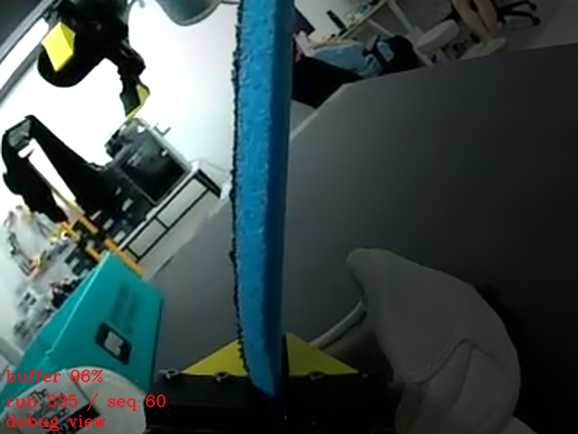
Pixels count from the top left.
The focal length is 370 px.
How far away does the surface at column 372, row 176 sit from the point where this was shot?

Around 0.446 meters.

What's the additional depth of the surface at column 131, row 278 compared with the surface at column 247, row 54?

Around 0.576 meters deeper.

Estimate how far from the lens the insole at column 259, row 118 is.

Its depth is about 0.062 meters.

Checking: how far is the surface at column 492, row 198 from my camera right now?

Estimated at 0.261 meters.

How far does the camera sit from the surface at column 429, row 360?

The camera is 0.095 meters from the surface at column 429, row 360.

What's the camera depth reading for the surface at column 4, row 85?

It's about 2.330 meters away.

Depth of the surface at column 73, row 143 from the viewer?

About 2.704 meters.

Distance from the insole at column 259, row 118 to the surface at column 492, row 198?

approx 0.260 meters

